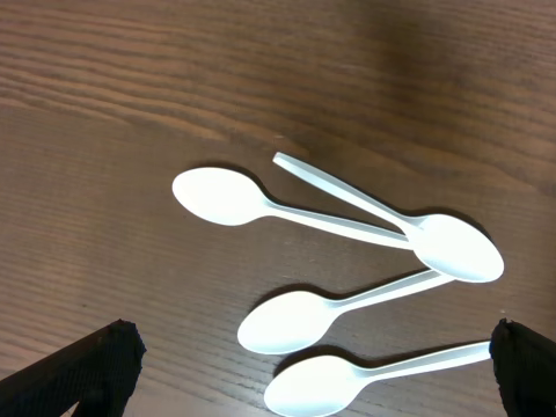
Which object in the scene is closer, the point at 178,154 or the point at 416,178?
the point at 416,178

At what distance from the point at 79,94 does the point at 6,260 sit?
0.134 metres

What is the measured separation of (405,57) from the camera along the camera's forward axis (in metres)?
0.262

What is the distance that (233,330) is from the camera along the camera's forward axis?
26.2 centimetres

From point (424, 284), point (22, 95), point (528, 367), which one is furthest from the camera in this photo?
point (22, 95)

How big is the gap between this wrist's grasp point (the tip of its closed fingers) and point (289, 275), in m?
0.166

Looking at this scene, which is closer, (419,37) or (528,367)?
(528,367)

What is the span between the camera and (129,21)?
11.72 inches

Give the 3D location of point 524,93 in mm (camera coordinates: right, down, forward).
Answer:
(172, -81, 247)

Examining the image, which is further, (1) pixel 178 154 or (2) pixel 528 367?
(1) pixel 178 154

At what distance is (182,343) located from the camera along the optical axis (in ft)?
0.875

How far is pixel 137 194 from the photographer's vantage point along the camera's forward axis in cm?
28.2

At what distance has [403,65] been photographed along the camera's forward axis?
262mm

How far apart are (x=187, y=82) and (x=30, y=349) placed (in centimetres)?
22.3

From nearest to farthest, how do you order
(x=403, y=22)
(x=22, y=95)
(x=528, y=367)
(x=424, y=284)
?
(x=528, y=367) < (x=424, y=284) < (x=403, y=22) < (x=22, y=95)

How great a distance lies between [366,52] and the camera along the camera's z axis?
267 mm

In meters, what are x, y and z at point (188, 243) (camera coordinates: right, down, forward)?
(-0.063, 0.025, 0.273)

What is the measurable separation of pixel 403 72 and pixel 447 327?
179 millimetres

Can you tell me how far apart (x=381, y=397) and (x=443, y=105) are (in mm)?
204

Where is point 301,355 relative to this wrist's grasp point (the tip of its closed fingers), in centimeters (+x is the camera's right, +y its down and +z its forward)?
(0.9, 6.5, 15.8)

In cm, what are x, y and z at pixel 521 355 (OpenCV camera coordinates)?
(5.3, 3.2, 7.6)

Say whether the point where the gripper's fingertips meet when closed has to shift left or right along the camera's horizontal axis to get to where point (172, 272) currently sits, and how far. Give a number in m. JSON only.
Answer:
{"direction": "left", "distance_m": 0.082}

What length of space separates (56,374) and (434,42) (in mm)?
286

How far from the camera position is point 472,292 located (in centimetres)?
24.0

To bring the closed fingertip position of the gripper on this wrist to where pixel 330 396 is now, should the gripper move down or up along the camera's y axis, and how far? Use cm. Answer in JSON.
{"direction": "down", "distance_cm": 9.0}

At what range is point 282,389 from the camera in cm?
24.8

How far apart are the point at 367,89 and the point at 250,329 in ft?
0.606
